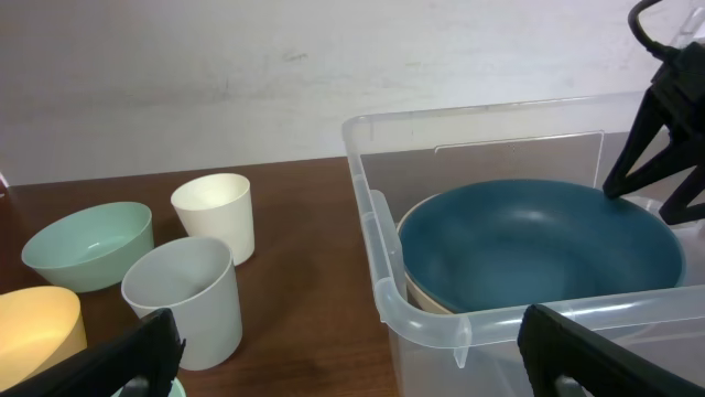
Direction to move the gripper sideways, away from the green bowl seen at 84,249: right.
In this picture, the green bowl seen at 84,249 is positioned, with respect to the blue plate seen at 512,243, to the left.
